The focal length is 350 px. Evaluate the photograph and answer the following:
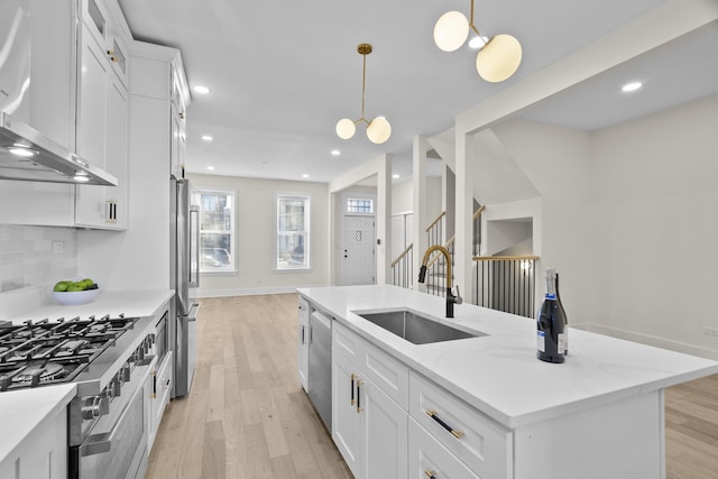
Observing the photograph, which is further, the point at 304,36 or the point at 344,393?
the point at 304,36

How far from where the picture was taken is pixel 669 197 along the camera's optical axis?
3941mm

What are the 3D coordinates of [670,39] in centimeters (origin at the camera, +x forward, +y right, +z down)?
(219, 196, -126)

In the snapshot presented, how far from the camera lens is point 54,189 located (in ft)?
5.75

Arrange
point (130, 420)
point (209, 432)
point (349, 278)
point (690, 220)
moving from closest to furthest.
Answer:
point (130, 420) < point (209, 432) < point (690, 220) < point (349, 278)

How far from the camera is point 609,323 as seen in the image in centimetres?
459

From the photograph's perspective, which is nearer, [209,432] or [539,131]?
[209,432]

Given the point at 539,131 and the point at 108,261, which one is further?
the point at 539,131

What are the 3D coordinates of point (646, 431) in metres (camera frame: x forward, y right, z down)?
(1.01, 0.84, 0.56)

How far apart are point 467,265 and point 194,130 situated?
400 centimetres

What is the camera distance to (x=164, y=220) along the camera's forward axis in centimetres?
267

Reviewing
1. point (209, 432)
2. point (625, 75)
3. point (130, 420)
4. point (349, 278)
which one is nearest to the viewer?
point (130, 420)

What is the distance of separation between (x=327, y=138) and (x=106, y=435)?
15.0ft

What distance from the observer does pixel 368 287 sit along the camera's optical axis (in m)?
2.94

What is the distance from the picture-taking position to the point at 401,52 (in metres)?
2.82

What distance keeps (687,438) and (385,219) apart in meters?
4.16

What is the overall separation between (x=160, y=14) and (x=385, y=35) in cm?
156

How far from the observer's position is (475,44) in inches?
105

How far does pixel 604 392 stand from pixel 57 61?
2.58 meters

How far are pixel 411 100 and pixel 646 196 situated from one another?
3.08 meters

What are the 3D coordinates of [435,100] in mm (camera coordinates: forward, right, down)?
(3732, 826, -1495)

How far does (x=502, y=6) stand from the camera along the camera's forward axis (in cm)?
228

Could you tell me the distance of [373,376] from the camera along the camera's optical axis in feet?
4.90
